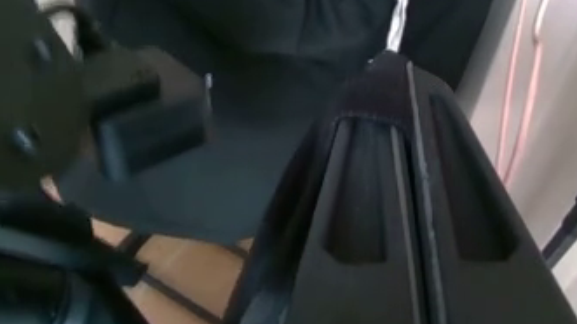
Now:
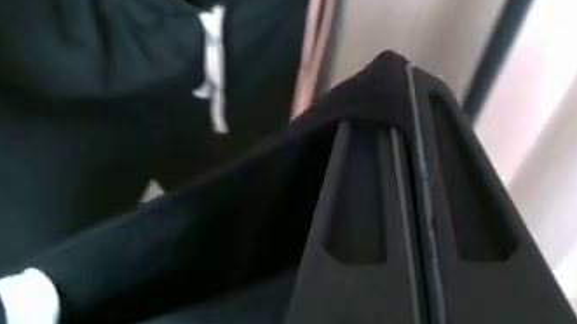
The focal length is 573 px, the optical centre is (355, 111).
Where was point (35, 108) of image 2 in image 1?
[233, 60]
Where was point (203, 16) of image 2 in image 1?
out of view
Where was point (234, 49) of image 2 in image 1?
[413, 22]
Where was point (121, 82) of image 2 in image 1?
[313, 43]
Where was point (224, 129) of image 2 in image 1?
hidden
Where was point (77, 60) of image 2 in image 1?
[282, 16]
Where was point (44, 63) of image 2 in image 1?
[254, 17]
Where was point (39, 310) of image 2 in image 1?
hidden
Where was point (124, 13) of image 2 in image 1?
out of view
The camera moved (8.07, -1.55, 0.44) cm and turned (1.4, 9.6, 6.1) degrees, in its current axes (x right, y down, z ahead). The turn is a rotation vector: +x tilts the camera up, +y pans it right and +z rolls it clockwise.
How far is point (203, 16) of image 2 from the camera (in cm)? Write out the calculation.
Same point in image 1: out of view, so can't triangulate
Depth: about 53.7 cm
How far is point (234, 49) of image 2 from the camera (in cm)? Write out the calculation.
Same point in image 1: (413, 22)
Lens distortion: small
Without the rotation = (413, 22) rotated by (-1.4, -9.6, -6.1) degrees = (308, 36)
Parallax in x = 308 - 234 = 74 px
Pixels from centre = 308 - 355 = -47 px
Depth = (focal length * move right - pixels from centre * move ahead) / parallax = (573 * 8.07 - (-47) * 0.44) / 74 = (4624.11 - (-20.68)) / 74 = 4644.79 / 74 = 62.8 cm
